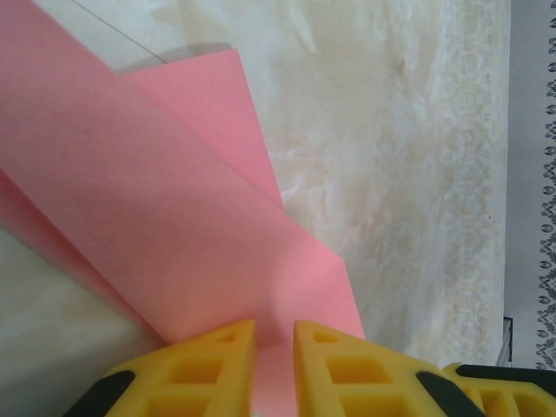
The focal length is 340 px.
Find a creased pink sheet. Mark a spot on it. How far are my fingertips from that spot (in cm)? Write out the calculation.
Where the fingertips would meet: pixel (275, 336), depth ≈ 9.4 cm
Creased pink sheet: pixel (174, 217), depth ≈ 7.4 cm
Forward = object depth − fingertip depth = 7.4 − 9.4 = -2.0 cm
Right of the fingertips ≈ -2.2 cm
Down from the fingertips ≈ -3.3 cm
Straight-line distance = √(forward² + right² + down²) = √((-2.0)² + (-2.2)² + (-3.3)²) = 4.4 cm
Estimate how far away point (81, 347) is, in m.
0.07
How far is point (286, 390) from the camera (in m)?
0.11
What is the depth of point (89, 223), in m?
0.06
